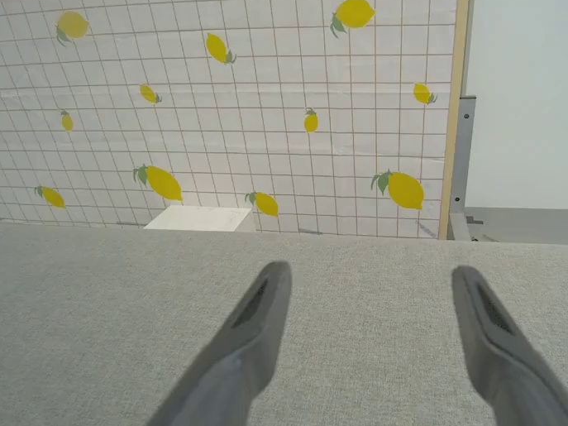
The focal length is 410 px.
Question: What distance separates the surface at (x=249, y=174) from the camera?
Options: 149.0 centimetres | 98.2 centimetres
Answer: 98.2 centimetres

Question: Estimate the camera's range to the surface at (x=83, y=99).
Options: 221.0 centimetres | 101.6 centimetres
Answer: 101.6 centimetres

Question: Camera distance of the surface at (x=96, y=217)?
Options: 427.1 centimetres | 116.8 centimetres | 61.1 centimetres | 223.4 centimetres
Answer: 116.8 centimetres

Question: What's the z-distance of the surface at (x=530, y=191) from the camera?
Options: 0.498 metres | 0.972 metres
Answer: 0.972 metres

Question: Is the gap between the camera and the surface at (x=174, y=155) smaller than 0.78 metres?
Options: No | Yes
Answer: No

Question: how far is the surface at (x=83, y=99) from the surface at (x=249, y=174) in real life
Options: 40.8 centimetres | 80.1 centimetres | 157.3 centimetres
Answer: 40.8 centimetres

